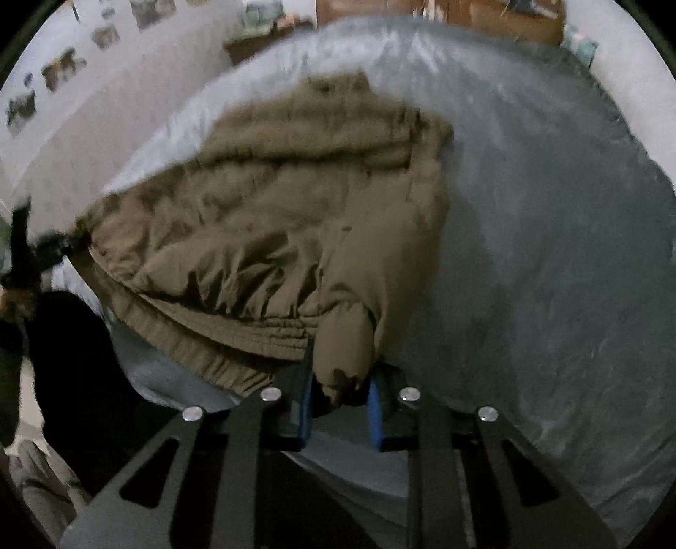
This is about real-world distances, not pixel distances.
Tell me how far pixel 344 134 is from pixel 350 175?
0.08m

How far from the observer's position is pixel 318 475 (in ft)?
0.67

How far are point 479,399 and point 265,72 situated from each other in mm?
1192

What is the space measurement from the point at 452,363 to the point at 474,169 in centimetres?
30.1

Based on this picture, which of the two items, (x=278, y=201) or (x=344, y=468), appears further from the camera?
(x=278, y=201)

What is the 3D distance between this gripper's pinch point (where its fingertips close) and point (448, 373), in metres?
0.15

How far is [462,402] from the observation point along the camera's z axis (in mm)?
205

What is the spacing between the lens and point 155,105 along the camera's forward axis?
1173 mm

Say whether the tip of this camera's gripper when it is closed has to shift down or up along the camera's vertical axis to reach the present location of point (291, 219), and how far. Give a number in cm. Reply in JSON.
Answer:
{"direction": "up", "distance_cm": 10.0}

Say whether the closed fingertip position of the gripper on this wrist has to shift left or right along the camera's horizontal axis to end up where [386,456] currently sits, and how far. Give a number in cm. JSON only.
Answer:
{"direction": "right", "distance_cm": 4.5}

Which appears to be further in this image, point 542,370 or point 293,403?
point 542,370

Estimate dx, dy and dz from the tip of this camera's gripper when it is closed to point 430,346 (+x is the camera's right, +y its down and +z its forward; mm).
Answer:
(89, 32, 108)

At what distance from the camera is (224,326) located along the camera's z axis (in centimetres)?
20.9

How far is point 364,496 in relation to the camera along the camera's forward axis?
19.3cm

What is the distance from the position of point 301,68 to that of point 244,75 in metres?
0.31

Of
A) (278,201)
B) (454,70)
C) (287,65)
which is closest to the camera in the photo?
(278,201)

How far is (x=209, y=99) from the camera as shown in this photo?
2.445ft

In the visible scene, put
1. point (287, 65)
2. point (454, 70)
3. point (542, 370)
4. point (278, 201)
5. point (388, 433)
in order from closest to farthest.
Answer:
point (388, 433)
point (542, 370)
point (278, 201)
point (454, 70)
point (287, 65)

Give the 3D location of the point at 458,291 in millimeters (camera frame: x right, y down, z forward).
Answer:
(128, 17, 257)

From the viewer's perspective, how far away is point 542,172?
0.32 meters

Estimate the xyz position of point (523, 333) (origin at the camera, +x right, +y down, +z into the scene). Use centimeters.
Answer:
(19.7, 6.1, 21.9)

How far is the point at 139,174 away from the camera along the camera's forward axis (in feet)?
1.82

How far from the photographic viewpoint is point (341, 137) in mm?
345

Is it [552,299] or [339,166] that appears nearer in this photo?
[552,299]

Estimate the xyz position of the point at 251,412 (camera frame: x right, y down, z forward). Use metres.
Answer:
(-0.026, 0.042, 0.068)

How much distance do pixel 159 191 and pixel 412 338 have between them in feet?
1.59

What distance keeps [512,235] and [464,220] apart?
68 mm
